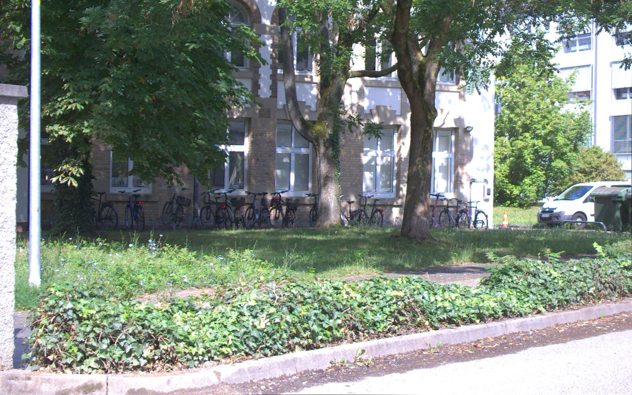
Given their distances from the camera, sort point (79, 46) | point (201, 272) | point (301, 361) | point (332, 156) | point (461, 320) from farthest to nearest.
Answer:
point (332, 156) > point (79, 46) > point (201, 272) > point (461, 320) > point (301, 361)

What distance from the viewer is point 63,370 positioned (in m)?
7.17

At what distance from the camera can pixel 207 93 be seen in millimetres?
20424

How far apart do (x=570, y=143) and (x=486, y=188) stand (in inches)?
672

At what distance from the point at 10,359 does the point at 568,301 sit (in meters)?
6.45

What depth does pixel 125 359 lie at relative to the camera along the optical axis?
739 cm

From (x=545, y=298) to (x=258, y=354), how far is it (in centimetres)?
435

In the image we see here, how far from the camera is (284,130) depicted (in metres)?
33.7

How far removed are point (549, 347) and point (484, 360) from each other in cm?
114

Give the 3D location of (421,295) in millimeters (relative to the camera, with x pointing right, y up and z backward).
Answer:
(922, -867, -9658)

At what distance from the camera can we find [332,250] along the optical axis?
60.6 ft

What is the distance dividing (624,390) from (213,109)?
12131 mm

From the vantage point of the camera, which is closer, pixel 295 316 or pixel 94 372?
pixel 94 372

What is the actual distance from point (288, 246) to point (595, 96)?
38301 millimetres

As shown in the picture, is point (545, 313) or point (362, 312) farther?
point (545, 313)

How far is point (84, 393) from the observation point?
7.11 meters

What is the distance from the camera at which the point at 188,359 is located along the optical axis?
25.0 feet

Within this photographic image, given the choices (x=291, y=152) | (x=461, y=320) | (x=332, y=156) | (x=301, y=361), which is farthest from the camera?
(x=291, y=152)

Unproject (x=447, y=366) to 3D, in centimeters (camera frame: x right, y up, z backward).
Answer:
(104, -134, -880)

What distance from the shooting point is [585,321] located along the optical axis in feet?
38.2

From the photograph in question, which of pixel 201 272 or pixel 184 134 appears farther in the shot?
pixel 184 134

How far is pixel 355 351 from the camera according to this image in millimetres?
8637

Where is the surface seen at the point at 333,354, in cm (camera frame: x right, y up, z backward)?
(15, -119, -841)
